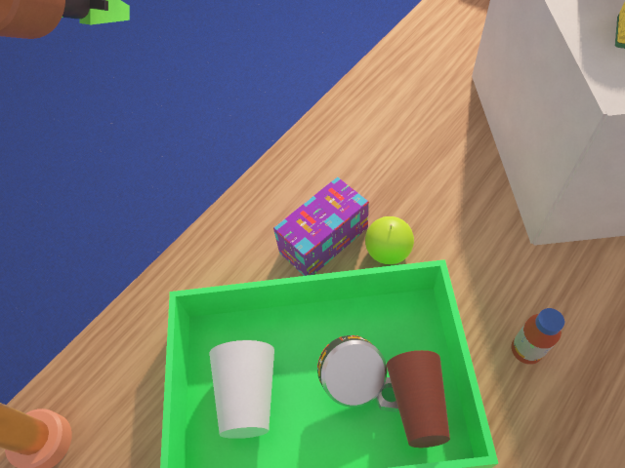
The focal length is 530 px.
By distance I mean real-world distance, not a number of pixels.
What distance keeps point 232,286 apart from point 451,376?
32.0 cm

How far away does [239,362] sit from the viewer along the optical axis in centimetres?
65.4

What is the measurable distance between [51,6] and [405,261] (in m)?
0.567

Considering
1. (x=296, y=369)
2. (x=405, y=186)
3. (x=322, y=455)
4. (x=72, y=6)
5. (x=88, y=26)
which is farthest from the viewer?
(x=88, y=26)

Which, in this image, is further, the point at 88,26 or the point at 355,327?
the point at 88,26

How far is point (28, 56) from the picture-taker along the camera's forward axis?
227.0cm

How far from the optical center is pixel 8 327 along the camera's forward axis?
1601mm

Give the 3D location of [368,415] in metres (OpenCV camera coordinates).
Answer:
(0.073, 0.238, 0.689)

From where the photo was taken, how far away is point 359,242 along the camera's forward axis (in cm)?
83.1

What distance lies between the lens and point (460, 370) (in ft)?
2.209

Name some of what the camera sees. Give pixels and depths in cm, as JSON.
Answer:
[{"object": "can", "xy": [352, 370], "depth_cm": 65.6}, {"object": "box", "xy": [322, 227], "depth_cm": 76.1}, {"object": "cup", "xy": [242, 387], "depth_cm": 64.2}]

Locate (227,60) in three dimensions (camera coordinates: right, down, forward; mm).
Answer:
(-351, -712, 2167)

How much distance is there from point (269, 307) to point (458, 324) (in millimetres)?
272

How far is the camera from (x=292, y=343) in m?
0.748

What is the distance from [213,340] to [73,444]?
22.2cm

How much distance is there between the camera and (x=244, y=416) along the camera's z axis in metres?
0.628

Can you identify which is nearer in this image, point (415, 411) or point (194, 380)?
point (415, 411)

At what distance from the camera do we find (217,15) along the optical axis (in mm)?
2330
